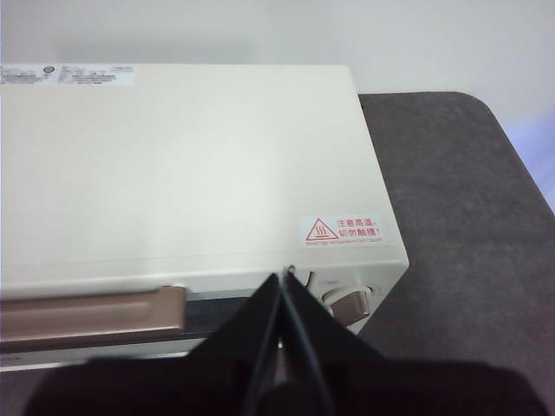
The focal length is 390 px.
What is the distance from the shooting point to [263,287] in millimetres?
117

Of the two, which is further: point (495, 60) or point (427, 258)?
point (495, 60)

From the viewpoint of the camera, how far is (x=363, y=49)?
22.95 inches

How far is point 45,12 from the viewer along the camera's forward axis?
475 millimetres

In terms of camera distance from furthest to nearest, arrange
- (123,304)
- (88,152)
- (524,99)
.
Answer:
(524,99) > (88,152) > (123,304)

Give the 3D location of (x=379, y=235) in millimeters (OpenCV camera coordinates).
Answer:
(62, 19, 257)

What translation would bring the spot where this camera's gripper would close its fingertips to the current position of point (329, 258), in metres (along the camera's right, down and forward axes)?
(0.028, 0.007, 0.111)

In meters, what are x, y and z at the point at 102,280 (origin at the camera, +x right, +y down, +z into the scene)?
(-0.104, 0.042, 0.225)

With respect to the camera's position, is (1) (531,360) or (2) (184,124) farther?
(1) (531,360)

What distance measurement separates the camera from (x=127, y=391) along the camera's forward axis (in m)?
0.05

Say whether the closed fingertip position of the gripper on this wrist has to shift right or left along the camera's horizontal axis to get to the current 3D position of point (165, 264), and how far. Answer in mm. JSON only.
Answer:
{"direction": "left", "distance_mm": 71}

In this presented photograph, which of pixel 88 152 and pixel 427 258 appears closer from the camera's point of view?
pixel 88 152

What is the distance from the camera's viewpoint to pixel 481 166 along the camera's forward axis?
58.8 cm

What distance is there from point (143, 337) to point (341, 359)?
0.639ft

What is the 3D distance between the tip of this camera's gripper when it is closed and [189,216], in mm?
136

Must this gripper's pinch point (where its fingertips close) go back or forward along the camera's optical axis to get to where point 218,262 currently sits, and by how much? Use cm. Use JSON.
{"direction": "forward", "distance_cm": 10.3}

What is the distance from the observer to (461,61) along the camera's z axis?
0.63 meters

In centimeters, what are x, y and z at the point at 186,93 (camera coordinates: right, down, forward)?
(-8.0, -9.3, 32.0)

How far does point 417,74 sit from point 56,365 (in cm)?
62.3

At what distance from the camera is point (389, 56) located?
1.970 ft

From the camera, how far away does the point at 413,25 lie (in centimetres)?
55.8

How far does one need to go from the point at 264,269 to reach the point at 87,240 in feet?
0.35

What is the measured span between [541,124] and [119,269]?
2.813 feet

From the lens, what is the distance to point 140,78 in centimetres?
32.5

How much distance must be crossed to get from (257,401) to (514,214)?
55.7cm

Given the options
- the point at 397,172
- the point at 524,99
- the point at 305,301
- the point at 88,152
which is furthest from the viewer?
the point at 524,99
